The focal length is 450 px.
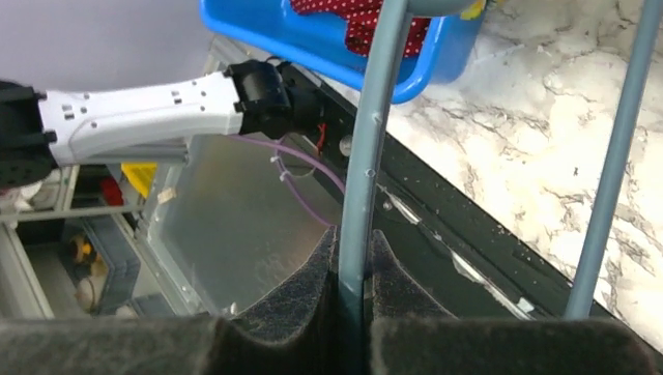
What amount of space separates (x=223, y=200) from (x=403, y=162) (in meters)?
0.39

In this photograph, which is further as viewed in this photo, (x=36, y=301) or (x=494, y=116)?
(x=36, y=301)

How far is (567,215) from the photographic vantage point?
1.430 feet

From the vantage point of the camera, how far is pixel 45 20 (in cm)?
64.6

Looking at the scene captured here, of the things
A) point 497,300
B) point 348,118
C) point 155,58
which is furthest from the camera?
point 155,58

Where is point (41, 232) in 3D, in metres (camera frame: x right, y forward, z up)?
(-1.684, 2.788, -0.262)

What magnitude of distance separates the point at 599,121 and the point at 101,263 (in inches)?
107.12

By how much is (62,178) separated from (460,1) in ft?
8.78

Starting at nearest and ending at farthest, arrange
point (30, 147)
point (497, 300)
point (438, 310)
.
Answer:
1. point (438, 310)
2. point (30, 147)
3. point (497, 300)

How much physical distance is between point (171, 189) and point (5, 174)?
0.50 m

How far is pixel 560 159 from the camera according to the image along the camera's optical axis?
0.44 m

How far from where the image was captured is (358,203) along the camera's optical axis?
103mm

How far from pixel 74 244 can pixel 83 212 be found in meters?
0.38

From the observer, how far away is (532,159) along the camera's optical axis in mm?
457

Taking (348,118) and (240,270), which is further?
(240,270)

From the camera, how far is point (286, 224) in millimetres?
722

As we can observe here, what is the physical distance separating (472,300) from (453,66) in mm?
267

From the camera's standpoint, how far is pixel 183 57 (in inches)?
32.12

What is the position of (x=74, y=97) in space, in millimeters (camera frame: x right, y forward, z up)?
(-259, 477, 91)

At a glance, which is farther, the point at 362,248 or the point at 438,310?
the point at 362,248

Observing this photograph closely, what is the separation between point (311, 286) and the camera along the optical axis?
0.313 ft

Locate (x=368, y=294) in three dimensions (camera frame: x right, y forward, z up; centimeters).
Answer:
(0.8, 9.2, -2.2)

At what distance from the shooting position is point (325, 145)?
2.133 feet
